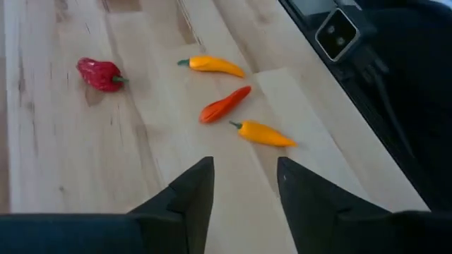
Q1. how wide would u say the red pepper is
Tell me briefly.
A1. Best guess: 2.5 cm.

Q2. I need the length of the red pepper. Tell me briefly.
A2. Best guess, 4.0 cm.

